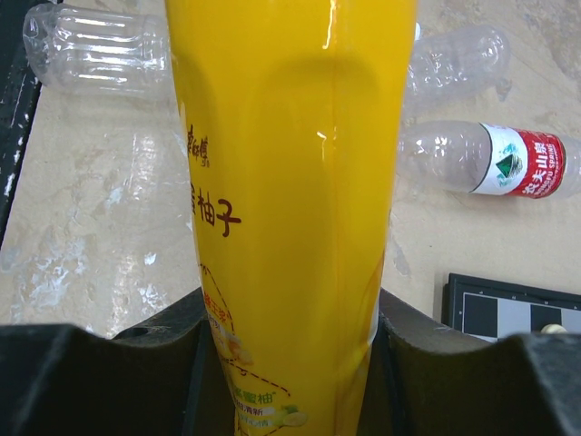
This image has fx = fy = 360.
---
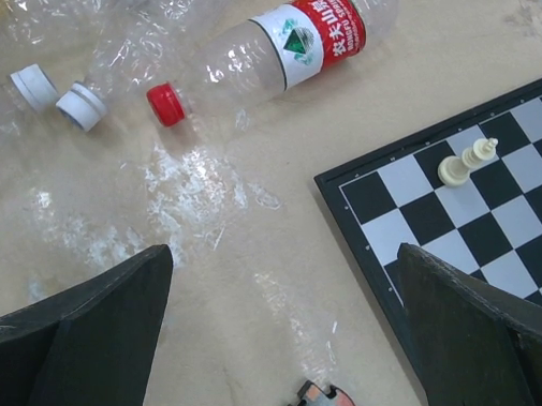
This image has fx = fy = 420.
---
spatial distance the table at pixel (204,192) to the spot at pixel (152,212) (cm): 4.4
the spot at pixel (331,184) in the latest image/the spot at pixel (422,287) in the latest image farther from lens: spot at pixel (331,184) in the latest image
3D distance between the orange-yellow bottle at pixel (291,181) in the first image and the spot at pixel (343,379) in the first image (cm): 5.0
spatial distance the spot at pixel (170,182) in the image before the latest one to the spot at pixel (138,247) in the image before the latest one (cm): 6.0
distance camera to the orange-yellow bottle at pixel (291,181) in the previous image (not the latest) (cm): 6.1
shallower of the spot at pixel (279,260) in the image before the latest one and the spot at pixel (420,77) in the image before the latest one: spot at pixel (279,260) in the image before the latest one
